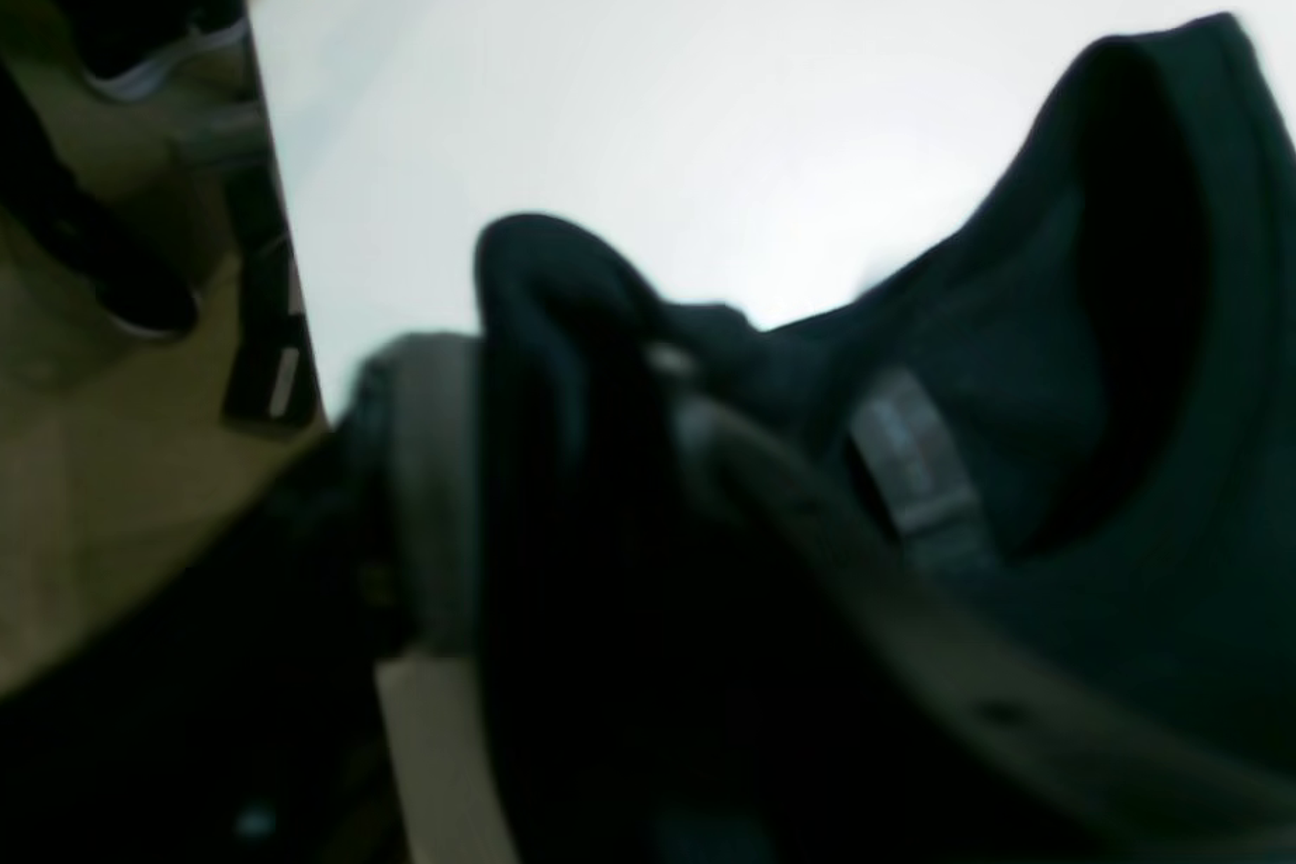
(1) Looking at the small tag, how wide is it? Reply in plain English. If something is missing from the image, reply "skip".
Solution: About 0.020 metres, judging by the image.
